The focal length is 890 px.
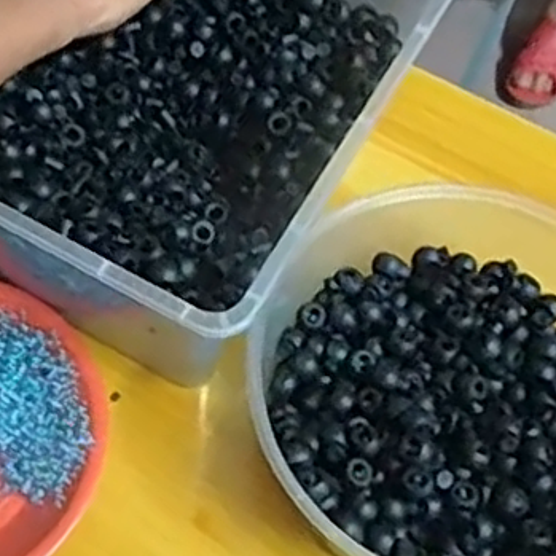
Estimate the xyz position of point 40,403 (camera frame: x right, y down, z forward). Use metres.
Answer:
(-0.136, 0.072, 0.498)

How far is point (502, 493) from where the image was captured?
0.478 meters

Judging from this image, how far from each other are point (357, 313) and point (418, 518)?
121 mm

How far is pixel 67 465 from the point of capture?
1.588 feet

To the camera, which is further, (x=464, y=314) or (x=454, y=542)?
(x=464, y=314)

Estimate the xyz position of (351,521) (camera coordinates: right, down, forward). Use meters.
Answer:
(0.037, 0.124, 0.451)

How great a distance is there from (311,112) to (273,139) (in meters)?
0.029

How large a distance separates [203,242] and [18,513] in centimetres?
18.5

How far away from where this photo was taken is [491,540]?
46.8cm

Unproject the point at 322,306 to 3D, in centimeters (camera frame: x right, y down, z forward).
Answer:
(2.5, 1.7, 52.1)

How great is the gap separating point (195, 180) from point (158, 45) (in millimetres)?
98

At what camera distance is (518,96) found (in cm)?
139.1

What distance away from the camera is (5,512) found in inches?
19.13

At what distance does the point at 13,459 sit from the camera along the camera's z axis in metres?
0.488

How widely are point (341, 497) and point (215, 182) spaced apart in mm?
218

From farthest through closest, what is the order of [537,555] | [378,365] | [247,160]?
1. [247,160]
2. [378,365]
3. [537,555]

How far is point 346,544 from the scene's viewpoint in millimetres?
415

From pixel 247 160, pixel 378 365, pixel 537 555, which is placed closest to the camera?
pixel 537 555

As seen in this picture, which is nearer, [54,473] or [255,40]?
[54,473]

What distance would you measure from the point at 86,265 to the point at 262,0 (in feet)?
0.877

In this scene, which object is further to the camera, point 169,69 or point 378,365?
point 169,69

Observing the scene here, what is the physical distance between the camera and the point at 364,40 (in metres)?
0.598

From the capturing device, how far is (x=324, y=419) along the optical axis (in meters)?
0.489
